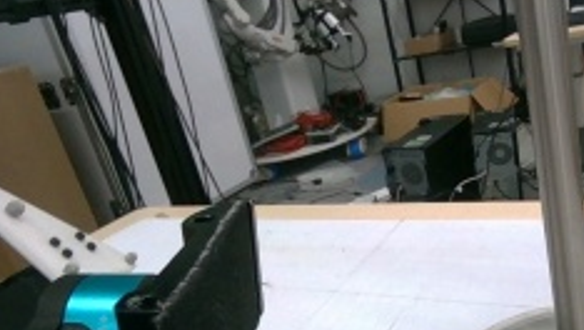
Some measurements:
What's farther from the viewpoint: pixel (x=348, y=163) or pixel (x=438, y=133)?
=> pixel (x=348, y=163)
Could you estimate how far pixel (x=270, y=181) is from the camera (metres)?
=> about 3.0 m
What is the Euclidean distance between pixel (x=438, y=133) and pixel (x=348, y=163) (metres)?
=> about 1.2 m
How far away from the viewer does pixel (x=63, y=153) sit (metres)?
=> about 2.2 m
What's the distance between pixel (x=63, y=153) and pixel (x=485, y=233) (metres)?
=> about 2.0 m
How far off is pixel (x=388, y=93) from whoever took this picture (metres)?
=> about 3.5 m
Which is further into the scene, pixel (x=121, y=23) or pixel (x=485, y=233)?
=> pixel (x=121, y=23)
